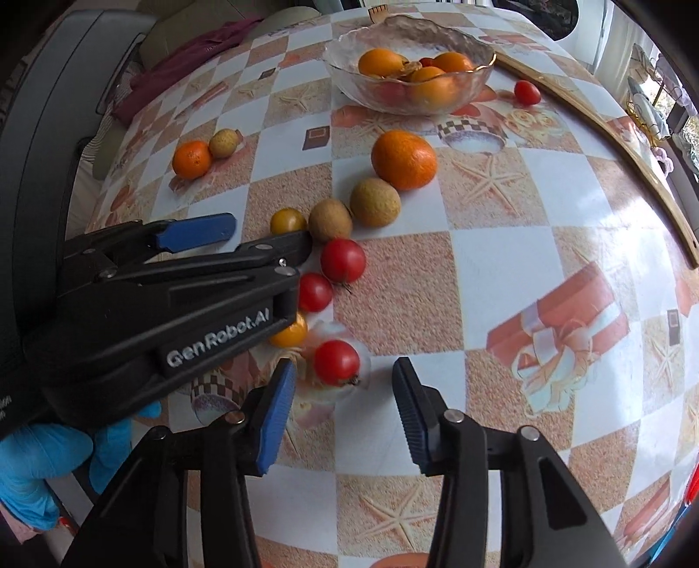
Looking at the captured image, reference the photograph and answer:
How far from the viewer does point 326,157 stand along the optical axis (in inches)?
6.62

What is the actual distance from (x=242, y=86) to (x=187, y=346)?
1.100 feet

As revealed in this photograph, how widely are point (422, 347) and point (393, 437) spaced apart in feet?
0.15

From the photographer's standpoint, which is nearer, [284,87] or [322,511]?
[322,511]

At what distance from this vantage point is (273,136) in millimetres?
190

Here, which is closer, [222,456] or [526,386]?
[222,456]

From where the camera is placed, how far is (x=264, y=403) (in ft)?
0.27

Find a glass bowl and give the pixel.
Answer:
(344,70)

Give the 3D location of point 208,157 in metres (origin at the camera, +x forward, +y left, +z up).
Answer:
(0.189, 0.116, 0.122)

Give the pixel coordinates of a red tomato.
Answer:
(527,92)

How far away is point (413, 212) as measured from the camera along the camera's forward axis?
142 millimetres

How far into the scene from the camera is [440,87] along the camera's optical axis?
114 millimetres

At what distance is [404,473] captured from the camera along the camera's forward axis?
0.11 metres

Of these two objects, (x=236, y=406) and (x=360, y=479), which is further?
(x=236, y=406)

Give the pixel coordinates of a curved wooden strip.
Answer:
[633,153]

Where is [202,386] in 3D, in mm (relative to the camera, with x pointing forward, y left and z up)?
(153, 93, -58)

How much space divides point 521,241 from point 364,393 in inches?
4.63

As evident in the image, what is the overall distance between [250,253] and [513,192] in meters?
0.15

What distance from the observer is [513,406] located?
105 millimetres

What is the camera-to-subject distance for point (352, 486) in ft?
0.38
